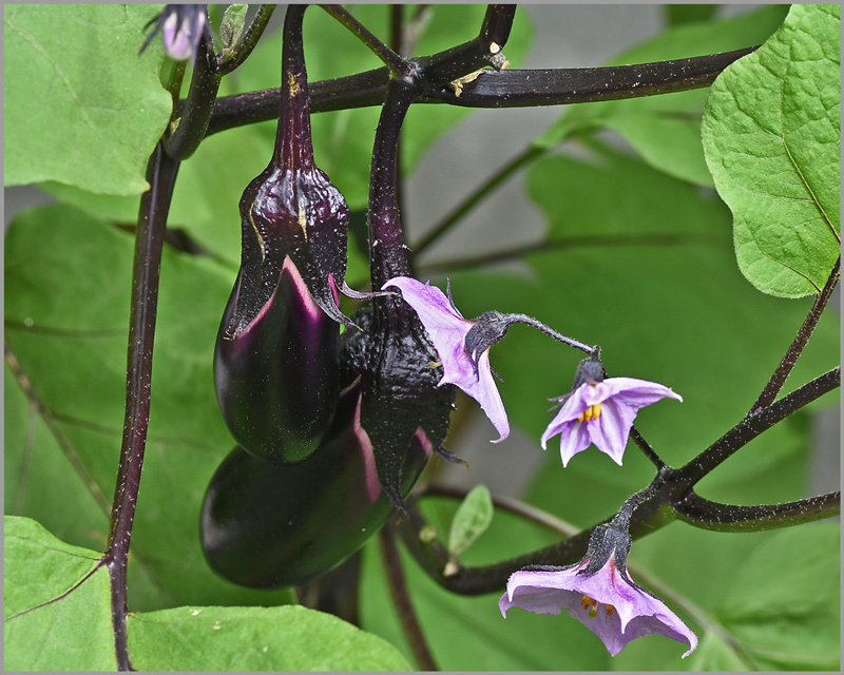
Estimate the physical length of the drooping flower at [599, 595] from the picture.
I'd put the drooping flower at [599, 595] at 0.044 meters.
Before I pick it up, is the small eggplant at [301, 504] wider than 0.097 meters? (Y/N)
N
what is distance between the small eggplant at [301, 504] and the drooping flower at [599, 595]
0.092 meters
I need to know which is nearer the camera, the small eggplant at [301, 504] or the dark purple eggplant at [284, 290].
The dark purple eggplant is nearer.
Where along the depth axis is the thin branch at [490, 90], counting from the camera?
It's roughly 0.308 meters from the lens.
